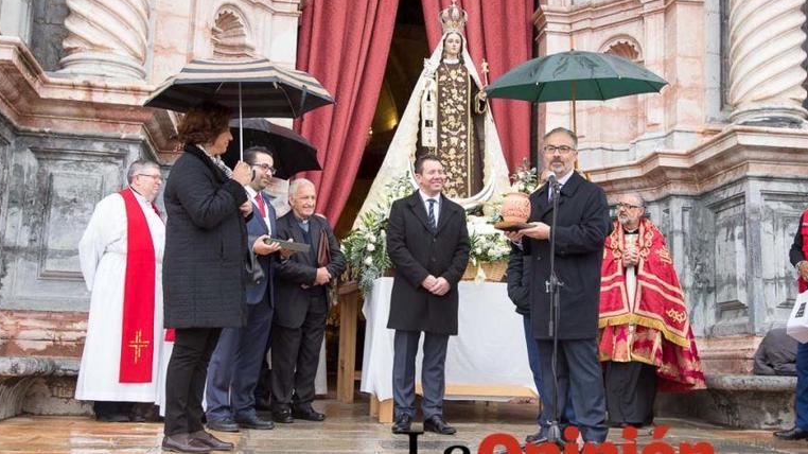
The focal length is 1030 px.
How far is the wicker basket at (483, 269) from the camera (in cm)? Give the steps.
Opposite edges: (465, 271), (505, 271)
Real span ≈ 27.6 cm
Span in the image = 505 - 465 = 40 px
Depth = focal length · real span / span in the image = 1030 · 27.6 / 40 = 710.7 cm
